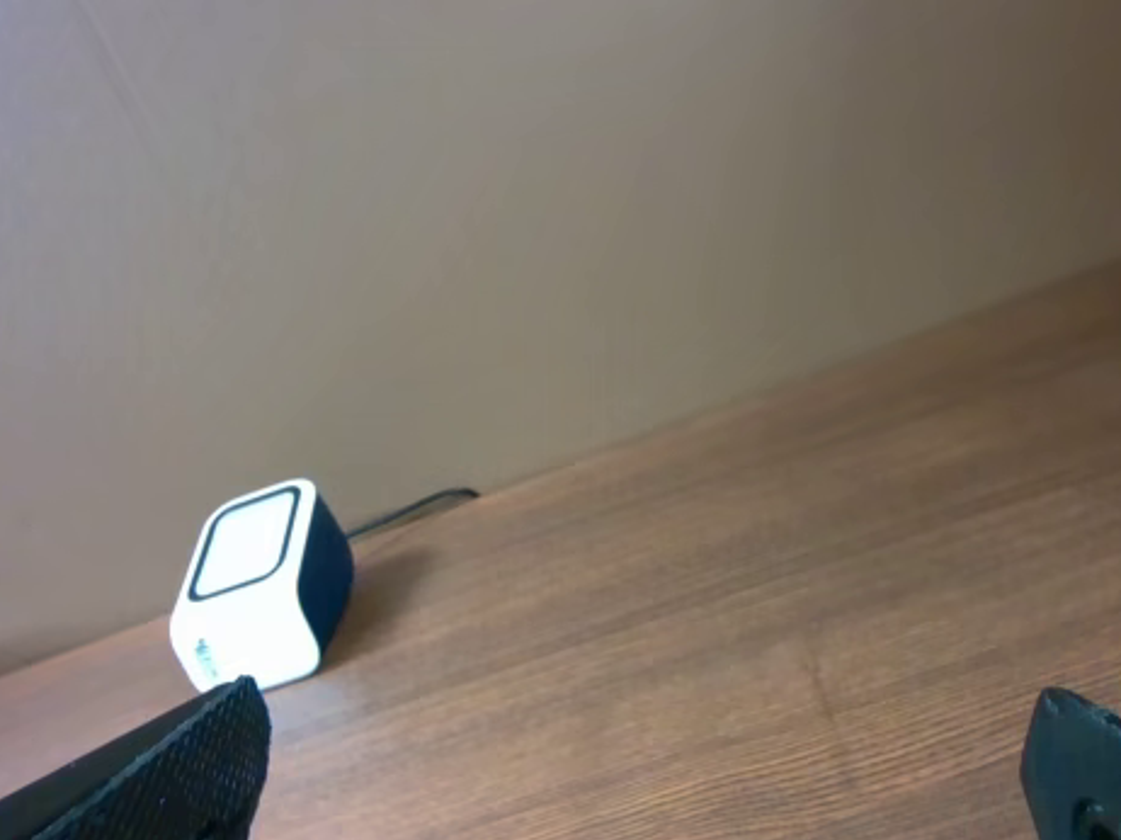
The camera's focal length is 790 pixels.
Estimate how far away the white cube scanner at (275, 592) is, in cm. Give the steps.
Real span ~ 10.2 cm
Edges: (192, 563), (338, 615)
Apparent span = sqrt((338 - 192)**2 + (615 - 563)**2) = 155 px
Depth = focal length * real span / apparent span = 790 * 10.2 / 155 = 52.0 cm
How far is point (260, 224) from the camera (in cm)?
54.3
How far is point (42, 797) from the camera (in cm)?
6.4
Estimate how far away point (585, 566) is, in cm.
49.0
